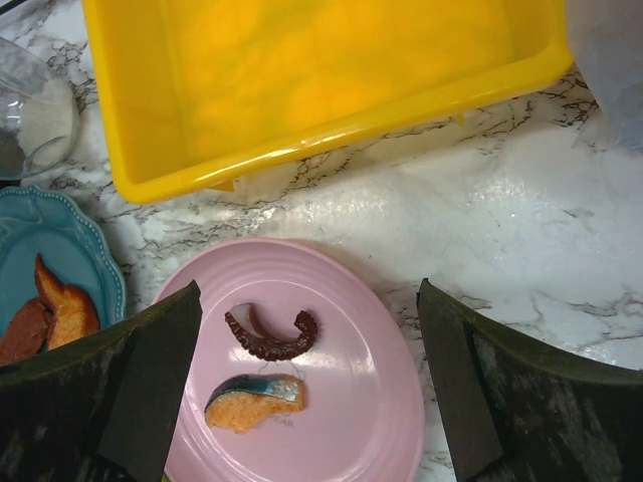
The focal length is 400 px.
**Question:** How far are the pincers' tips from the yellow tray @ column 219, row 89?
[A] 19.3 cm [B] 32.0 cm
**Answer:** A

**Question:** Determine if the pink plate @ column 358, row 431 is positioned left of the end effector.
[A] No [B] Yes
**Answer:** A

